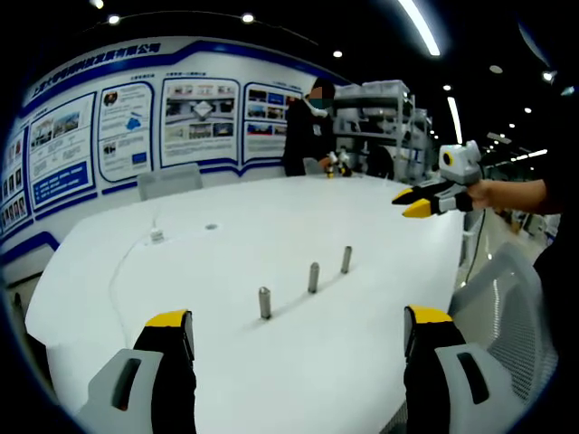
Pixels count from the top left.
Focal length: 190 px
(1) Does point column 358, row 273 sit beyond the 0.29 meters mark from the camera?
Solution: Yes.
